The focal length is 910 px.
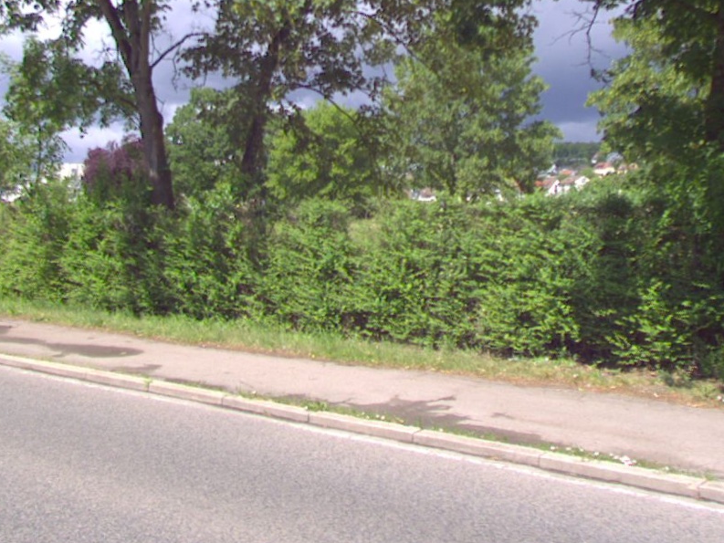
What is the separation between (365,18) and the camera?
1650cm

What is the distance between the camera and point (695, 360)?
31.2 feet

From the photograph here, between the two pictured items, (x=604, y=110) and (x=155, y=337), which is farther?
(x=604, y=110)

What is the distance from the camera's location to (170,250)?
14116 mm

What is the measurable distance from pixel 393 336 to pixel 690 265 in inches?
148

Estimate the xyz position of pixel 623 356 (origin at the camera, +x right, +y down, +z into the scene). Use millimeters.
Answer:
(2679, 836, 9708)

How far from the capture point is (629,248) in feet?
31.7

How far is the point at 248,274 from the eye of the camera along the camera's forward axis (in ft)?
42.9

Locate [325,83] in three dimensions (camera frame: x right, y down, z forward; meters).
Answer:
(-0.63, -3.12, 15.33)

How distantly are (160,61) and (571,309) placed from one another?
8.91 m

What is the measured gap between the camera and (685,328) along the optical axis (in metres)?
9.34

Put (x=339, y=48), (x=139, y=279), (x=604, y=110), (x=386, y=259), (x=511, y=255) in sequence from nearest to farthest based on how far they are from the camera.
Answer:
(x=511, y=255) < (x=386, y=259) < (x=139, y=279) < (x=339, y=48) < (x=604, y=110)

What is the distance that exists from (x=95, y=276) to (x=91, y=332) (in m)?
2.74

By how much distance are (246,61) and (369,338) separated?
6594 mm

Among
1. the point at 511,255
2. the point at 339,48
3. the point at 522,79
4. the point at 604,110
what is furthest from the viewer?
the point at 522,79

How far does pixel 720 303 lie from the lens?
356 inches

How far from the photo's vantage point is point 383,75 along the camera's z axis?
17.6 metres

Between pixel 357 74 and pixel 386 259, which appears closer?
pixel 386 259

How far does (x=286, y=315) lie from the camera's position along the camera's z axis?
12715mm

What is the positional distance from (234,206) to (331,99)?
12.4 feet

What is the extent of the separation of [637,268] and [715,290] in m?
0.75

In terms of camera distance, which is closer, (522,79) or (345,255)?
(345,255)

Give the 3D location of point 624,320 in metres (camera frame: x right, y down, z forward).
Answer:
(2.64, 0.47, 9.48)
